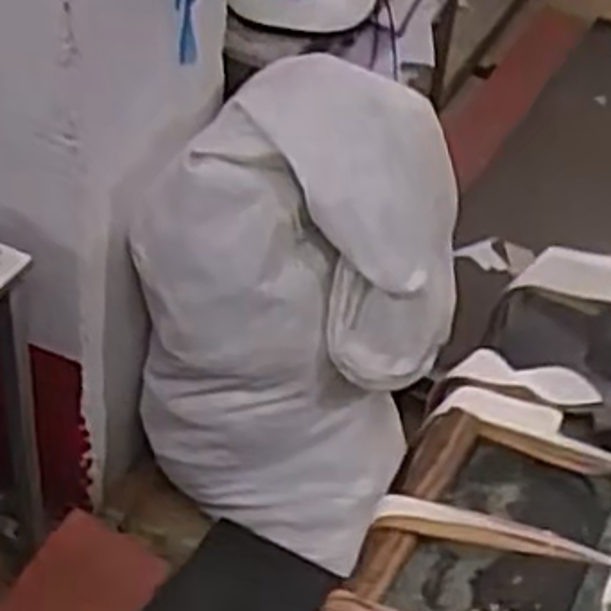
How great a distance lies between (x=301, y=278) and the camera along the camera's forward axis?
1.692 m

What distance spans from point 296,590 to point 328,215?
0.606 m

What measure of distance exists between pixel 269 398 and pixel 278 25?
0.641 m

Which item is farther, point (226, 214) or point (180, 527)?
point (180, 527)

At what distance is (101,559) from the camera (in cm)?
186.9

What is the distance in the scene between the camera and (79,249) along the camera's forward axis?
167.7 centimetres

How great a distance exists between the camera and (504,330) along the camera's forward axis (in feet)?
3.179

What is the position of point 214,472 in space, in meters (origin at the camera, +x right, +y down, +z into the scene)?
(-0.155, 0.281, 1.928)

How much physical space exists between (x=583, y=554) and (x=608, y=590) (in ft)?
0.099

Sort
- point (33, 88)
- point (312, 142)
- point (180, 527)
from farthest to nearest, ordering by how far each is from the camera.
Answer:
point (180, 527) → point (312, 142) → point (33, 88)

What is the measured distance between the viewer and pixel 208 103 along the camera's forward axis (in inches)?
70.12

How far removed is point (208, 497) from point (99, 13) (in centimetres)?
84.3

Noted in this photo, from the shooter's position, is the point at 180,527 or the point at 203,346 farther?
the point at 180,527

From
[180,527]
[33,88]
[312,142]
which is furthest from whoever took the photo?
[180,527]

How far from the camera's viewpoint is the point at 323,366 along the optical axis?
178.6cm

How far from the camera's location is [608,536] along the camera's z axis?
2.693ft

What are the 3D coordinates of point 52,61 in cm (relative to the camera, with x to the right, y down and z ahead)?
(-33.6, -32.5, 149.8)

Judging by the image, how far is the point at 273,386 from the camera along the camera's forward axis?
180.5 cm

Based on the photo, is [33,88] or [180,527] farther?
[180,527]

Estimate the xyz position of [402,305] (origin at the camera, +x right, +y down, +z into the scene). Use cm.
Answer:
(14.6, 0.0, 174.6)

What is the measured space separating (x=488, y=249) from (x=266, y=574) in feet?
3.086

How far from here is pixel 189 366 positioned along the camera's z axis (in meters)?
1.810

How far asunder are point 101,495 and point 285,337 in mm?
524
